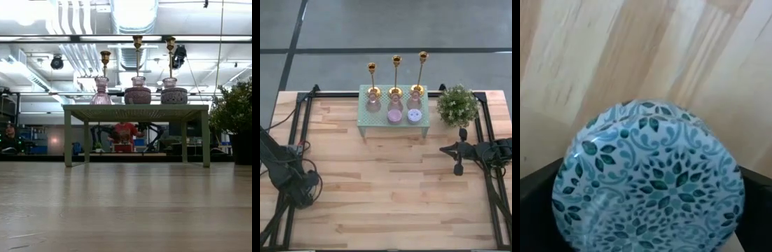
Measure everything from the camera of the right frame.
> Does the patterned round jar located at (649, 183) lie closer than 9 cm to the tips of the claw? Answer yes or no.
yes
